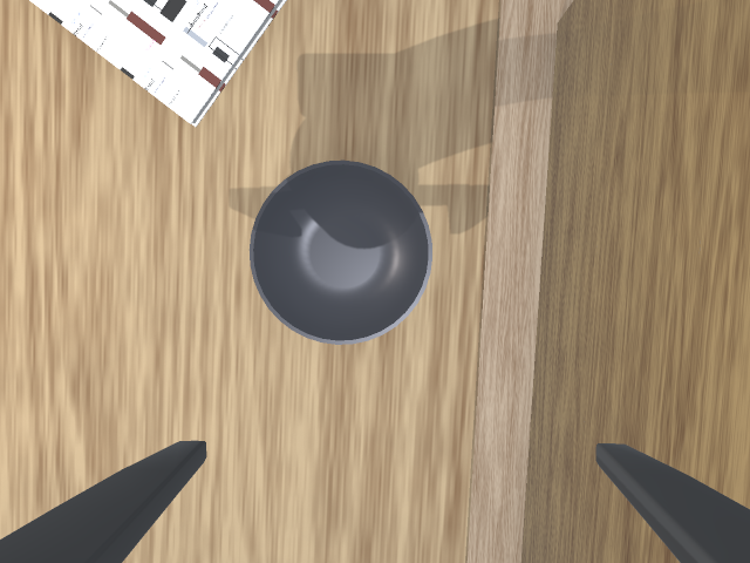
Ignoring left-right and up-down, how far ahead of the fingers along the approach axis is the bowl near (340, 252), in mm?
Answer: about 295 mm
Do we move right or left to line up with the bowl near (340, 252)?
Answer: left
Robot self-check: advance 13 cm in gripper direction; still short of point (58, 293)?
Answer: yep
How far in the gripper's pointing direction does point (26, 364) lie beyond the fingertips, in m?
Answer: about 0.296 m
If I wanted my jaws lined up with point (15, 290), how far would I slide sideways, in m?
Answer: 0.314 m left
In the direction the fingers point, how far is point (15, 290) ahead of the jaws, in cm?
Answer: about 29.9 cm
